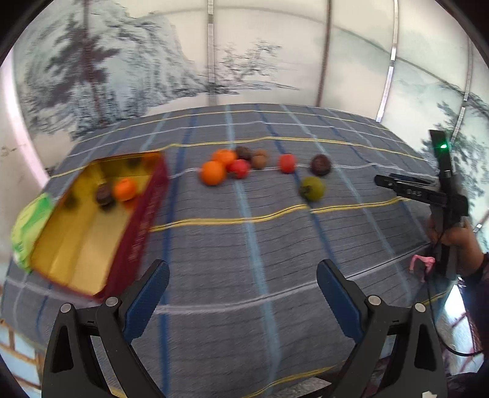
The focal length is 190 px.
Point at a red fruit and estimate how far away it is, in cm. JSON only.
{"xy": [286, 160], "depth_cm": 30.0}
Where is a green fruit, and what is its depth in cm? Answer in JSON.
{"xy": [311, 189], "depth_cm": 24.9}
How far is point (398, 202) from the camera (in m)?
0.275
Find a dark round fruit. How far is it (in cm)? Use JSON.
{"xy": [320, 163], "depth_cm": 30.5}
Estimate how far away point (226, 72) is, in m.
0.613
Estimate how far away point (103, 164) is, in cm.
27.7
